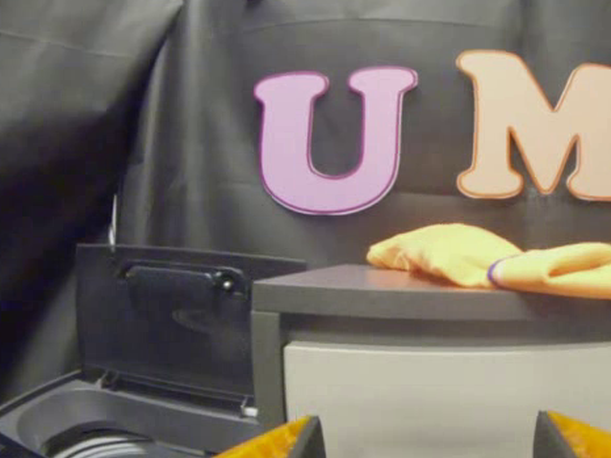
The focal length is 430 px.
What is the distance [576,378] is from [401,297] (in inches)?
3.80

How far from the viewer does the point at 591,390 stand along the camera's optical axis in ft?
0.517

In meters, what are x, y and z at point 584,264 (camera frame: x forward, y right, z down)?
(0.161, 0.122, 0.018)

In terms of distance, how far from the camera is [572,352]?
160mm

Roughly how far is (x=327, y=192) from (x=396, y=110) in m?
0.199

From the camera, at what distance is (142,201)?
0.752m

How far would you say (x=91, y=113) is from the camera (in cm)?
65.3

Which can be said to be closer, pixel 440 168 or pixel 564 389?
pixel 564 389

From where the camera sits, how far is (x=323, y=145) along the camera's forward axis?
2.450 feet

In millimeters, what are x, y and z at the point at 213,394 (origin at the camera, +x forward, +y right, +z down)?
(517, -132, 239)

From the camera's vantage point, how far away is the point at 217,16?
0.802 m

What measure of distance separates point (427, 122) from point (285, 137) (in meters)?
0.254

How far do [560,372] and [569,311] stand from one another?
3.5 cm

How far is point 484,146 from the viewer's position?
65.7cm

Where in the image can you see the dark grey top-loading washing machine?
[92, 444]

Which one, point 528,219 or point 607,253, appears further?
point 528,219

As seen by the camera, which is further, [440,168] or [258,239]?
[258,239]

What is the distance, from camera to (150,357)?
534mm
